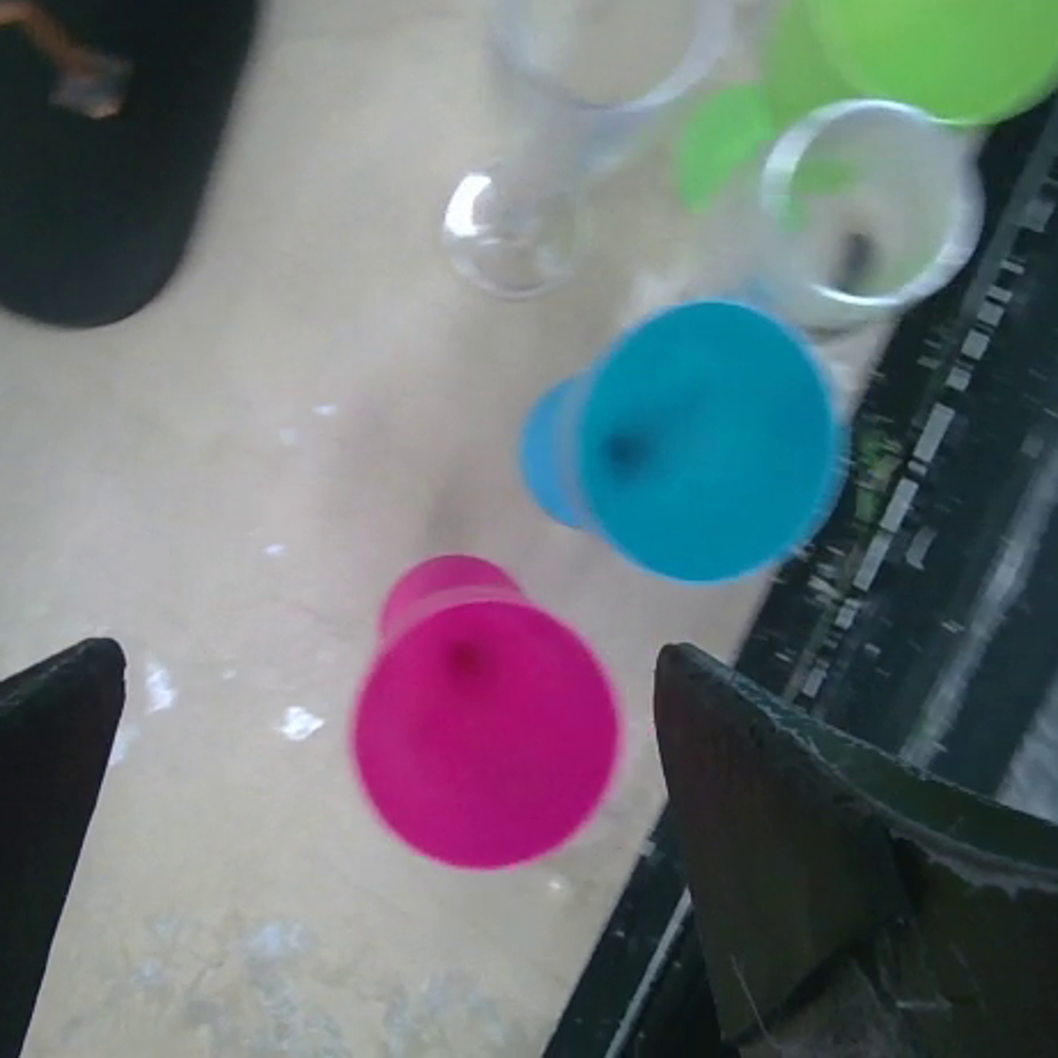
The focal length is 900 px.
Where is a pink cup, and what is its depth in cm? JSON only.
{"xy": [485, 712], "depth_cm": 35.4}
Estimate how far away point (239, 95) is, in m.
0.417
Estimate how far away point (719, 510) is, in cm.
31.2
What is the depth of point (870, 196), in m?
0.276
